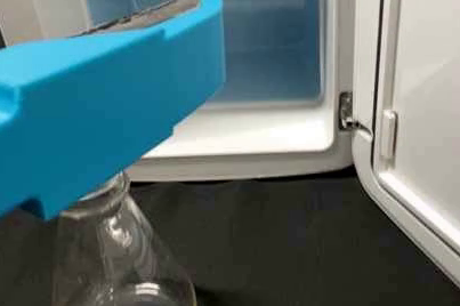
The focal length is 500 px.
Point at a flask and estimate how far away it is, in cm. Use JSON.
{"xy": [120, 295], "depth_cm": 26.7}
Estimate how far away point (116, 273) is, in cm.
26.2
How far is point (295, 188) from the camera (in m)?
0.400
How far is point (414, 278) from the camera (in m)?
0.313
